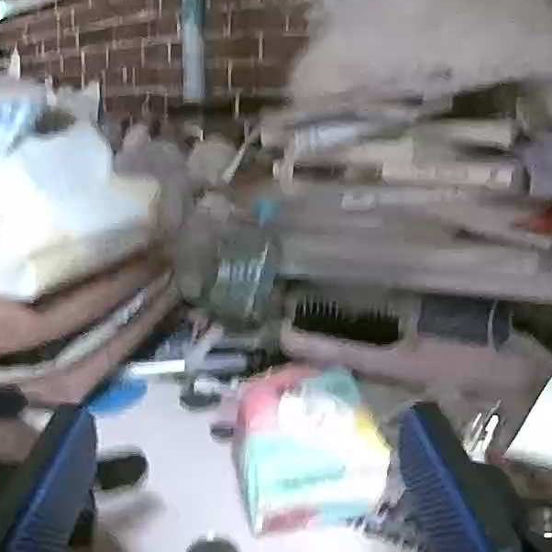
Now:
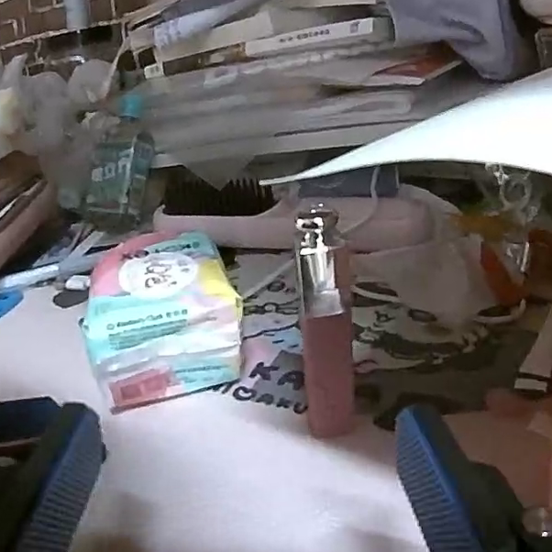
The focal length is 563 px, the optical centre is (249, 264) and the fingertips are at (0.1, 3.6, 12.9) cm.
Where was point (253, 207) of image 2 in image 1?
[380, 338]
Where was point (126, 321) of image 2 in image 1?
[296, 469]
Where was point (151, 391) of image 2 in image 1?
[295, 522]
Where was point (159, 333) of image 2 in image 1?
[318, 479]
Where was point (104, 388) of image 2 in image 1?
[254, 515]
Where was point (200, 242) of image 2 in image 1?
[347, 382]
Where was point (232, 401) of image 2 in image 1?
[363, 536]
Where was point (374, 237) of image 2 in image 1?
[489, 387]
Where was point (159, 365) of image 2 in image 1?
[310, 504]
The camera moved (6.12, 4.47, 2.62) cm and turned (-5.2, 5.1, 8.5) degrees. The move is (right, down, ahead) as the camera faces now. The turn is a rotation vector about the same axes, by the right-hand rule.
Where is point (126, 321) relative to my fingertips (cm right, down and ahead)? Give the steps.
In image 1: (296, 469)
Lens distortion: small
Without the rotation = (296, 469) rotated by (5.2, -5.1, -8.5) degrees = (270, 407)
Disparity in x = 270 − 126 = 144 px
Pixels from centre = 270 − 249 = 21 px
Depth = (focal length × move right − pixels from centre × move ahead) ÷ disparity = (563 × 6.12 − 21 × 2.62) ÷ 144 = (3445.56 − 55.02) ÷ 144 = 3390.54 ÷ 144 = 23.5 cm
Right of the camera ≈ -5.3 cm
Down from the camera ≈ 2.5 cm
From the fingertips = (right, down, depth) − fingertips = (-5.3, 2.5, 23.5) − (0.1, 3.6, 12.9) = (-5.4, -1.1, 10.6) cm
Would closing now pinch that exact spot? no
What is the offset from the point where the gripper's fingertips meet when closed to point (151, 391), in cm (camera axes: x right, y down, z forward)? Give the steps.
In image 1: (295, 522)
Lens distortion: too large to triangulate
Depth by eye ≈ 24.8 cm
Right of the camera ≈ -4.4 cm
Down from the camera ≈ 5.8 cm
From the fingertips = (right, down, depth) − fingertips = (-4.4, 5.8, 24.8) − (0.1, 3.6, 12.9) = (-4.5, 2.2, 11.9) cm
Would closing now pinch that exact spot? no
